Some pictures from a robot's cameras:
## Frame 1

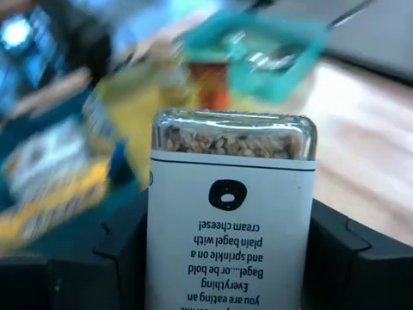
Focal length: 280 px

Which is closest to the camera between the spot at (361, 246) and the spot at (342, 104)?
the spot at (361, 246)

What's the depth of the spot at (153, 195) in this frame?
71 mm

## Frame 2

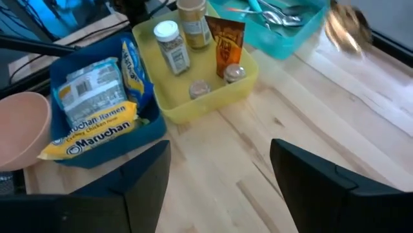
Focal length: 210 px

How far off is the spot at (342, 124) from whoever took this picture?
361 mm

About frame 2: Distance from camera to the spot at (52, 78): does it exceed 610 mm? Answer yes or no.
no

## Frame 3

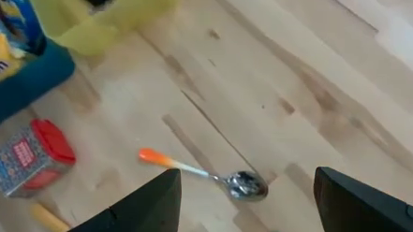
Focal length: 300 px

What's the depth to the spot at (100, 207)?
389 mm

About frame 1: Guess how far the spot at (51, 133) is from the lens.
410 mm

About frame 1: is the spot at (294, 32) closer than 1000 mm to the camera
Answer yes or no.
yes

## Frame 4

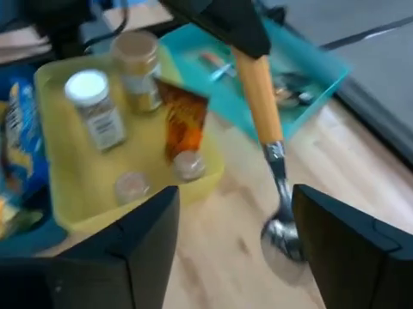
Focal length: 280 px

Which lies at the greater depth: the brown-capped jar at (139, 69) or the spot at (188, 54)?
the spot at (188, 54)

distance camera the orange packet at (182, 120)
335 mm

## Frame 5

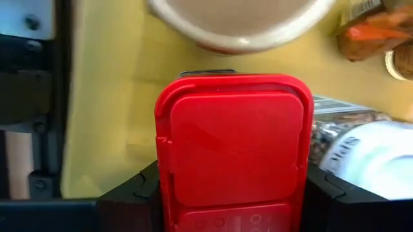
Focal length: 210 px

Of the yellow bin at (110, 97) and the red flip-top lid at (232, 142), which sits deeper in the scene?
the yellow bin

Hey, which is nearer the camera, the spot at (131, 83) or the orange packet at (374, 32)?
the orange packet at (374, 32)

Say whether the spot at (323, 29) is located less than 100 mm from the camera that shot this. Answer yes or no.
no

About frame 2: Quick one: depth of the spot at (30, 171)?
395 mm

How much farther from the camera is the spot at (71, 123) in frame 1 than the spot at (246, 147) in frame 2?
61 mm

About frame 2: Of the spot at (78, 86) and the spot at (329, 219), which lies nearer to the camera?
the spot at (329, 219)

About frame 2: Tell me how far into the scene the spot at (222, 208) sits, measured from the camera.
320 mm

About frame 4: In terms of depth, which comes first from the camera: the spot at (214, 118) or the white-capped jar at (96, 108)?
the white-capped jar at (96, 108)

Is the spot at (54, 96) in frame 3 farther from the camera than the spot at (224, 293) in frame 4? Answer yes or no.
yes

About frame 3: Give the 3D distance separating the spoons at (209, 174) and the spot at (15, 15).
331 mm

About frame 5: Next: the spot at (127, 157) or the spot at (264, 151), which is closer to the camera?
the spot at (264, 151)

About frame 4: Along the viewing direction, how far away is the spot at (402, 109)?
1664 mm

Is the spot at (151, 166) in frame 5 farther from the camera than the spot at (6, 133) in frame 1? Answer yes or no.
no

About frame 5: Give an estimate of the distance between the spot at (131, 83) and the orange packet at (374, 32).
174 mm

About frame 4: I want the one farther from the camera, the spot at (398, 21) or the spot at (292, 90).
the spot at (398, 21)

